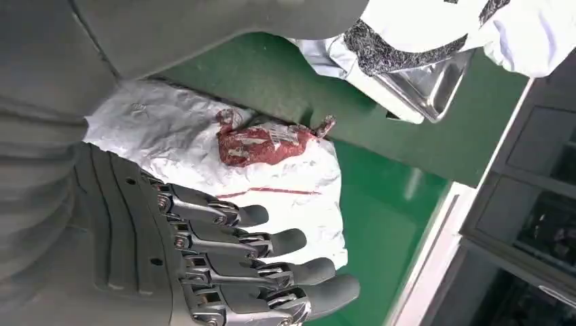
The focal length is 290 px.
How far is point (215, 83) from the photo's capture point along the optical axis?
10.34 inches

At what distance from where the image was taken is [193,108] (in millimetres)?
248

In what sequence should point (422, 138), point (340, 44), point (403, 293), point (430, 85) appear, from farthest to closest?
1. point (403, 293)
2. point (422, 138)
3. point (430, 85)
4. point (340, 44)

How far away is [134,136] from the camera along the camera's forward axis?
0.222 m

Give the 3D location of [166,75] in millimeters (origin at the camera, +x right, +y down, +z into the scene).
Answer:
(-100, -73, 240)

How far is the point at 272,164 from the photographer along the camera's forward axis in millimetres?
284

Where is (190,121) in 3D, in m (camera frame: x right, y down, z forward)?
(-0.081, -0.036, 0.243)

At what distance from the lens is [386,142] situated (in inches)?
16.33

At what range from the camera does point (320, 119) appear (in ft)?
1.120

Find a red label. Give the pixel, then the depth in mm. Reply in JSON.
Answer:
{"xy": [265, 142], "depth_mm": 276}

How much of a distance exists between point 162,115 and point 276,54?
12.2 cm

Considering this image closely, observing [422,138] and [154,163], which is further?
[422,138]

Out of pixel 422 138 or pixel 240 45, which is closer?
pixel 240 45

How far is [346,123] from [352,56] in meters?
0.153

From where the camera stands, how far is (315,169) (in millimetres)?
324

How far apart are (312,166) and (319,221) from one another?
0.210 ft

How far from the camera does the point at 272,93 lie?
297mm
